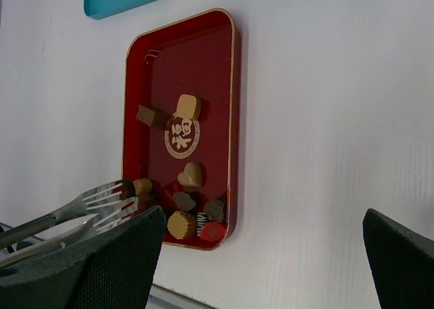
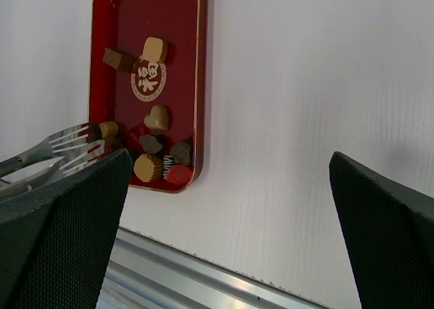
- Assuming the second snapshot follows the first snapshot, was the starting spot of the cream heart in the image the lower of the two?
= yes
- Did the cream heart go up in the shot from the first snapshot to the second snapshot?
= yes
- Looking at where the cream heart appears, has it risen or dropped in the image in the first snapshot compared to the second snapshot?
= dropped
